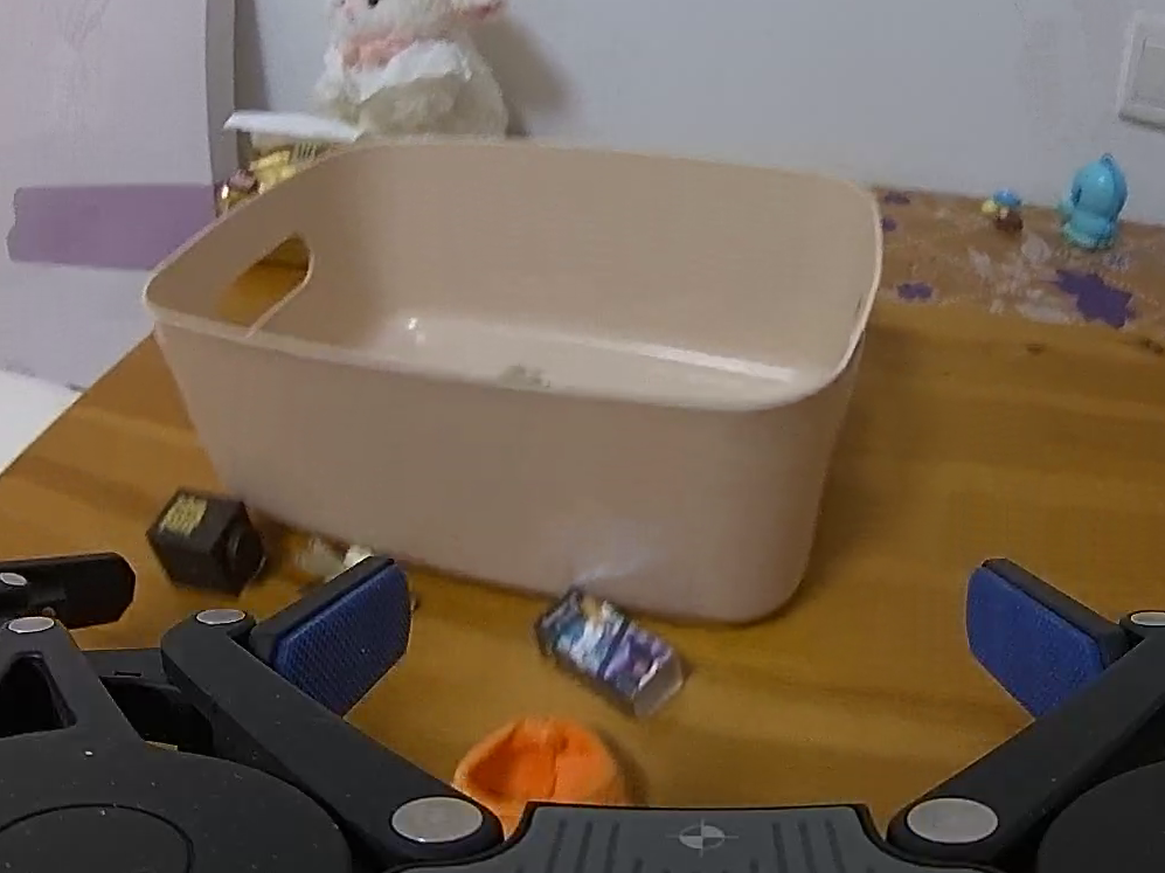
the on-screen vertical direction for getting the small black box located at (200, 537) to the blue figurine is up
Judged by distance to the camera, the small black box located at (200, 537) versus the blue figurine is closer.
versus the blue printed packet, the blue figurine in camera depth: farther
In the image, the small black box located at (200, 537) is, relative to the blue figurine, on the left.
